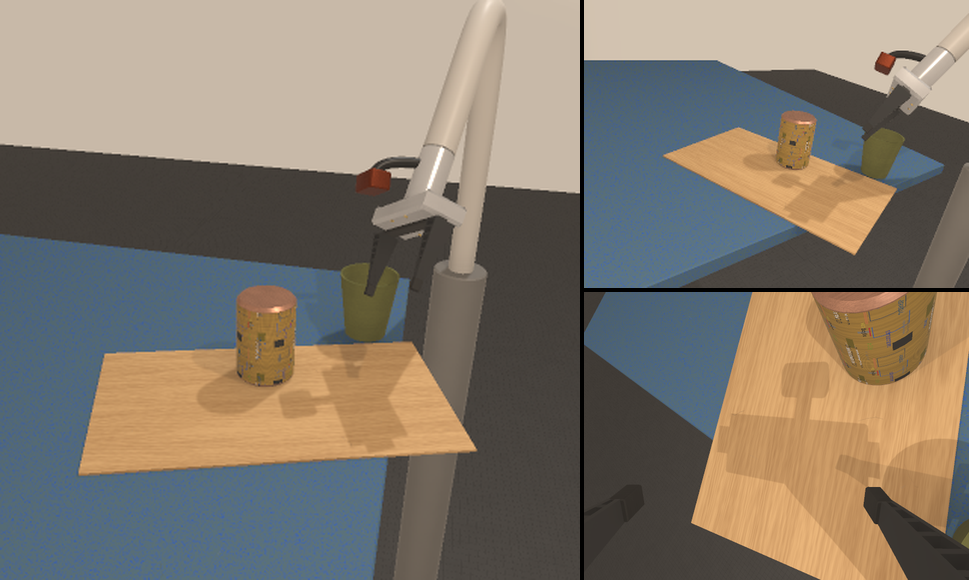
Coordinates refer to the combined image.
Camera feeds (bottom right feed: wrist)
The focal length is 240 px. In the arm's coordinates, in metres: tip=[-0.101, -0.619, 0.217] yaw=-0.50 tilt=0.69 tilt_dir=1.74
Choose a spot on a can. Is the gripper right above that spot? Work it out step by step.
Can: pixel (878, 331)
Where the gripper would land if lowered vertically: (823, 496)
Offset right in the image ~ 0.063 m
Offset up in the image ~ 0.099 m
Image right, in the arm's axes = (cos(yaw), sin(yaw)) = (cos(-0.50), sin(-0.50)) = (0.878, -0.479)
Image up, in the arm's axes = (-sin(yaw), cos(yaw)) = (0.479, 0.878)
Move = offset right * image right + offset up * image up = 0.063 * (0.878, -0.479) + 0.099 * (0.479, 0.878) = (0.103, 0.057) m
Goal = tip + move = (-0.101, -0.619) + (0.103, 0.057) = (0.002, -0.562) m
Distance to move = sqrt(0.103**2 + 0.057**2) = 0.118 m
Lined up (within 0.02 m)? 0.118 >= 0.02, so no
